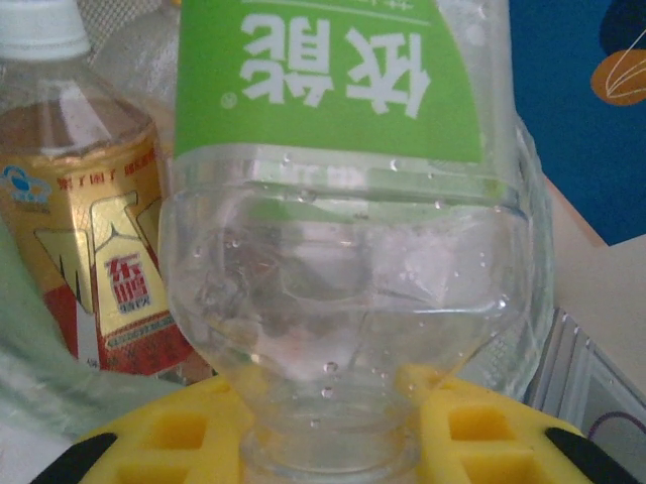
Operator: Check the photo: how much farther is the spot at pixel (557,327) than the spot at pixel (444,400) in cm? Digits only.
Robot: 55.1
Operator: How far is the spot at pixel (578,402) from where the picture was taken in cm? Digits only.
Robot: 57.9
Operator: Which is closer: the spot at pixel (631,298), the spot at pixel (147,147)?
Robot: spot at pixel (147,147)
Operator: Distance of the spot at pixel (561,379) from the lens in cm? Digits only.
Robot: 58.1
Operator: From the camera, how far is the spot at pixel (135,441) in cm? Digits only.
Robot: 6.1
